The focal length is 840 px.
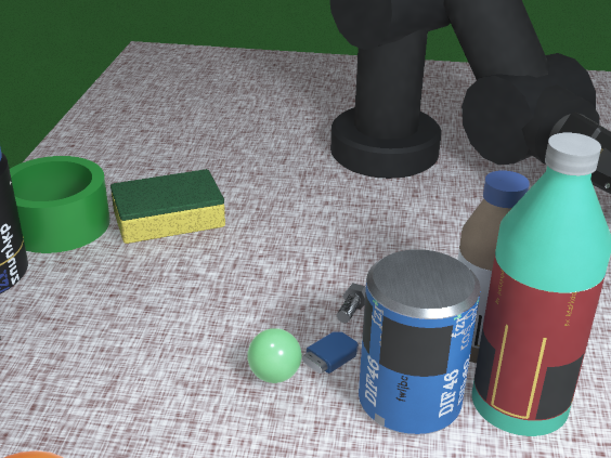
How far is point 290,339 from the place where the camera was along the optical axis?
609 mm

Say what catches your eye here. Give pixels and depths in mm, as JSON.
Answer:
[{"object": "can", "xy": [417, 340], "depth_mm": 531}, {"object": "bolt", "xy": [351, 302], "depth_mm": 681}, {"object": "bottle", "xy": [543, 295], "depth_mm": 518}, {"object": "plug", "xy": [330, 352], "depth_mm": 634}]

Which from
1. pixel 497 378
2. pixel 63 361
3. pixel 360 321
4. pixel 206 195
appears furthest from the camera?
pixel 206 195

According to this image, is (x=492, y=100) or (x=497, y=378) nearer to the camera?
(x=497, y=378)

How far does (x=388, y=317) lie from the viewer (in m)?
0.53

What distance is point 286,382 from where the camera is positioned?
0.62 metres

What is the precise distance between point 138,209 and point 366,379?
297 mm

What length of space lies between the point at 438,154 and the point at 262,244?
244 mm

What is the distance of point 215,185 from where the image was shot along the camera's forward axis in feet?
2.64

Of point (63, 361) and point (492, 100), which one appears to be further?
point (492, 100)

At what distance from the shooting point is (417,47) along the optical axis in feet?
2.75

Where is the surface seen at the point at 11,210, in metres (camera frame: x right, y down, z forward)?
(-0.241, -0.015, 0.687)

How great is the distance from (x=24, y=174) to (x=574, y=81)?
0.54 m

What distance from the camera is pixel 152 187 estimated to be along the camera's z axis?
799mm

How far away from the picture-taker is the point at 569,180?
1.633ft

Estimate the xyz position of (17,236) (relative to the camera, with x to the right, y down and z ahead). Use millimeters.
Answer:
(-241, 6, 704)

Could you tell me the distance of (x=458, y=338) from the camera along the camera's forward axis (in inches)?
21.18

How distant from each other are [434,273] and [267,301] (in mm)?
194
